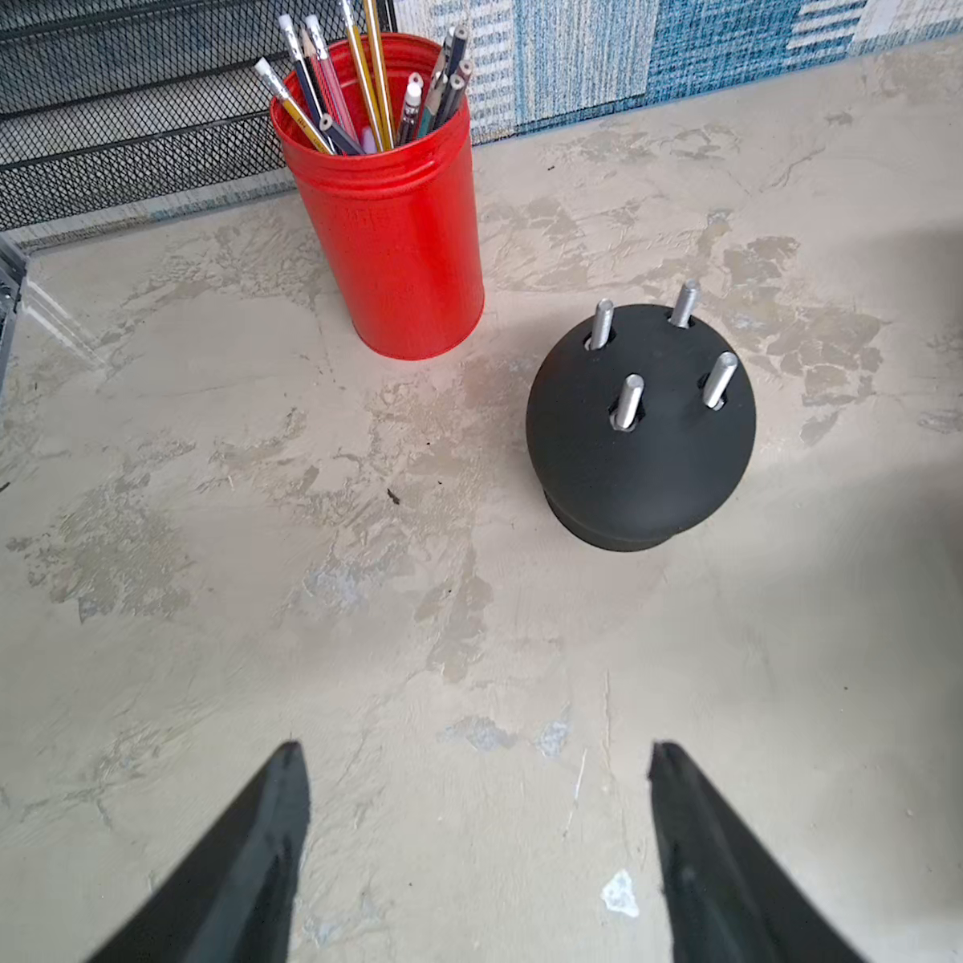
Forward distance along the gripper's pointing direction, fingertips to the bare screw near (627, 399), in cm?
Close to 15 centimetres.

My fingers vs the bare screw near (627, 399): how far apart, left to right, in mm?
Around 60 millimetres right.

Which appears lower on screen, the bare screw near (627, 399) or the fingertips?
In the photo, the fingertips appear lower than the bare screw near (627, 399).

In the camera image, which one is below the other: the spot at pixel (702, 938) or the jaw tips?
In the camera image, the spot at pixel (702, 938) is below the jaw tips.

